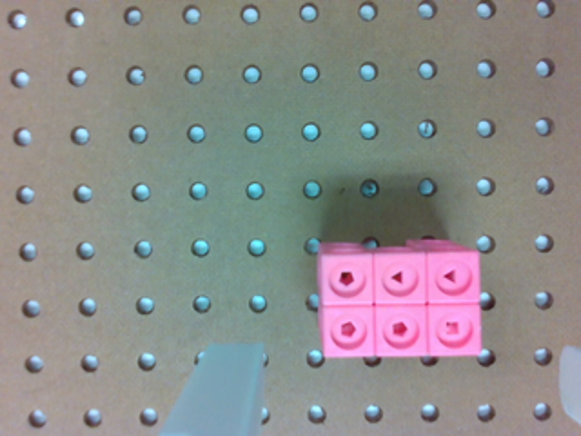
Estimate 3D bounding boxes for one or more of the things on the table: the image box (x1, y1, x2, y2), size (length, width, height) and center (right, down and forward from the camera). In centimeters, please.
pink plastic block: [318, 243, 374, 305], [2.0, 2.0, 4.0], [2.1, 2.1, 22.7] cm

